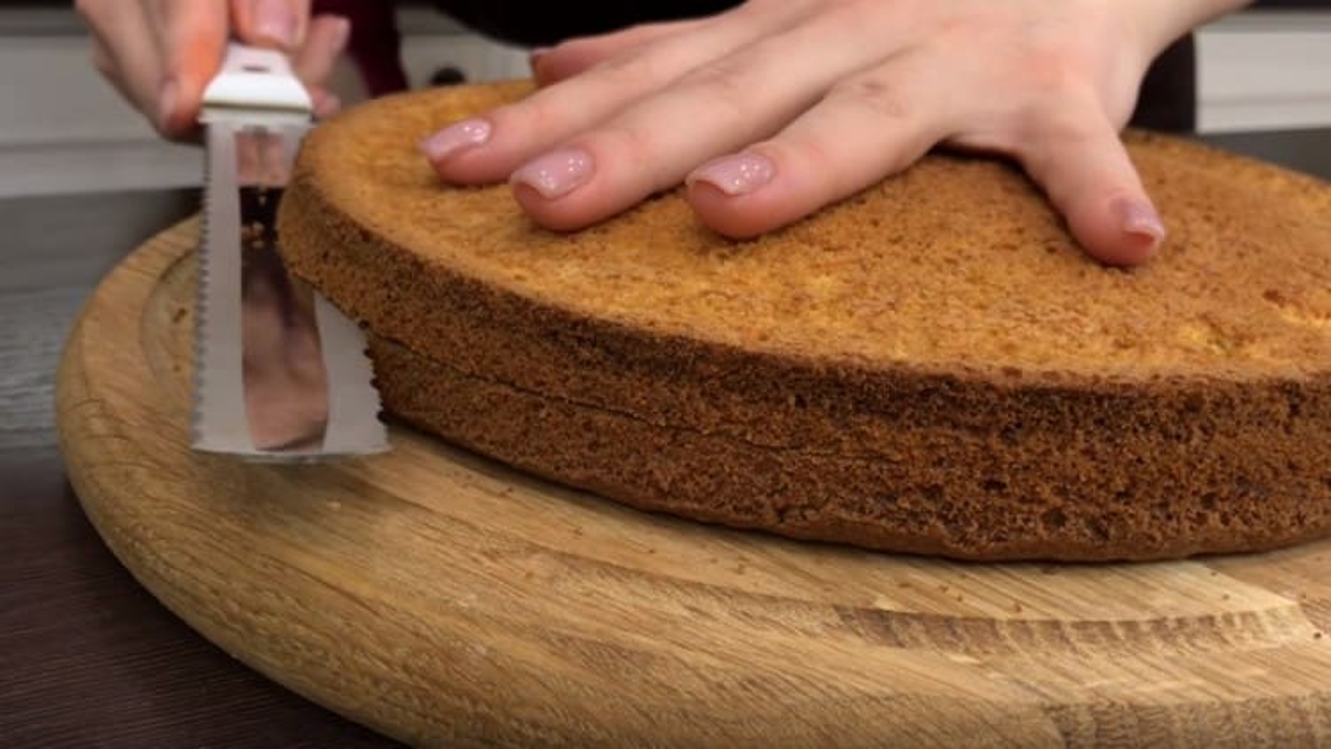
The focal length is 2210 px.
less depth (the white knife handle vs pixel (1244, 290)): Pixel (1244, 290).
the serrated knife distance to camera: 0.510 m.
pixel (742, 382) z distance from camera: 0.459 m.
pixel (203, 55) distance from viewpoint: 0.591 m.
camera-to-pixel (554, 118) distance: 0.542 m.
